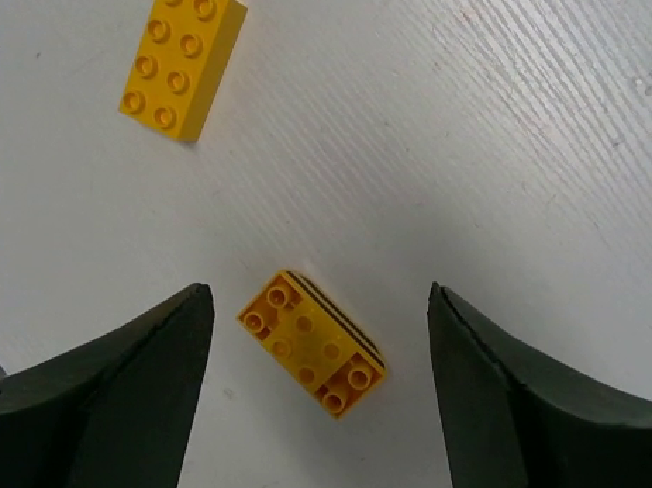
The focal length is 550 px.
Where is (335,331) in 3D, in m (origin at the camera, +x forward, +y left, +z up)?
(0.234, -0.004, -0.037)

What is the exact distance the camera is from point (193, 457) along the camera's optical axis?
284 millimetres

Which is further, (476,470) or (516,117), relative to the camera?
(516,117)

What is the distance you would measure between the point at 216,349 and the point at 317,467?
75 millimetres

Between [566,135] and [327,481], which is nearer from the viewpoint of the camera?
[566,135]

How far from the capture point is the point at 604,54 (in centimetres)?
20.5

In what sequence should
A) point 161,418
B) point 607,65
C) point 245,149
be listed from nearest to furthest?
point 161,418, point 607,65, point 245,149

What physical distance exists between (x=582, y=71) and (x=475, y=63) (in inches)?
1.60

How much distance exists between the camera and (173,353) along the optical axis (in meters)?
0.120

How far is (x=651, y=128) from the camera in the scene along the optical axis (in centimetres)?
20.5

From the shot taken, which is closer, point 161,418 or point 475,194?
point 161,418

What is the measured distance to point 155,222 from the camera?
0.267m

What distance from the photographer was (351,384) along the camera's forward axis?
231 mm

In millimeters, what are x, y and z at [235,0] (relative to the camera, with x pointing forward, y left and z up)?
(239, 39, 106)

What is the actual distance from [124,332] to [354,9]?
0.565 ft

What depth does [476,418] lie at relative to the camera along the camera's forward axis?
100mm

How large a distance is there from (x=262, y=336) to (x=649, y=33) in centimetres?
19.6

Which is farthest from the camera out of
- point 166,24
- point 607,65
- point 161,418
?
point 166,24

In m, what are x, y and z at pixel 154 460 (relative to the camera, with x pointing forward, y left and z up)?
(0.109, 0.034, -0.042)

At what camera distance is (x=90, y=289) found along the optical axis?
283 mm

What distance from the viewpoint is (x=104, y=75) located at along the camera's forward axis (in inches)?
10.30

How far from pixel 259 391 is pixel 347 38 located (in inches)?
6.57

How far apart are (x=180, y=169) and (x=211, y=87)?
0.041 metres
